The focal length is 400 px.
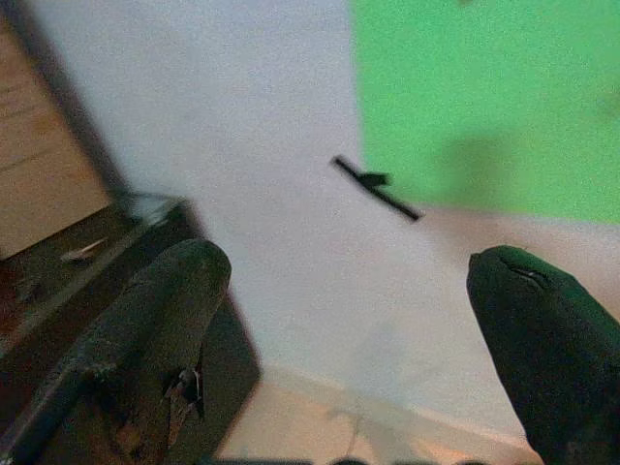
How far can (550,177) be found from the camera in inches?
14.32

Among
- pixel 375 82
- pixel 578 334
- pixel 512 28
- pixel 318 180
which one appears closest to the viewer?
pixel 578 334

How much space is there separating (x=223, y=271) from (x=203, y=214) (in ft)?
1.863

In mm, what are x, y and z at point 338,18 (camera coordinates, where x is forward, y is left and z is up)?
(356, -23, 193)

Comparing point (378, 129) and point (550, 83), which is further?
point (378, 129)

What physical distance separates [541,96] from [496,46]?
0.183 feet

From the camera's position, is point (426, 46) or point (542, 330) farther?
point (426, 46)

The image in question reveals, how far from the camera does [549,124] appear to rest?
0.335 m

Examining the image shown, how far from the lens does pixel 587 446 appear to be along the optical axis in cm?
6.2

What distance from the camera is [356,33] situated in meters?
0.357

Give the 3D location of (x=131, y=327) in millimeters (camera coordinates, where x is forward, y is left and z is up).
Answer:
(63, 29, -15)

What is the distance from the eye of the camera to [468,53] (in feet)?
1.077

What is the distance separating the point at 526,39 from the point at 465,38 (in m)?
0.045

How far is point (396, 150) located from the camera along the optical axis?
0.414m

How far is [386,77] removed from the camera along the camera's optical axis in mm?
370

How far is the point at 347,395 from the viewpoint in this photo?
80.5 centimetres

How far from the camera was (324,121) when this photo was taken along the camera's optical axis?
1.410 feet

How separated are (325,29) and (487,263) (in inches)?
13.38

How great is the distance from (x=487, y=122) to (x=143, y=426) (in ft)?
1.216

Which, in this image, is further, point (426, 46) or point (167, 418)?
point (426, 46)

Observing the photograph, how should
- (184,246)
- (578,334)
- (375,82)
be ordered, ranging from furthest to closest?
(375,82)
(184,246)
(578,334)

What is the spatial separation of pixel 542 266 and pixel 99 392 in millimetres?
83

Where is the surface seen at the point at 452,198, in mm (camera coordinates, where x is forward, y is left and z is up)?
(421, -148, 36)
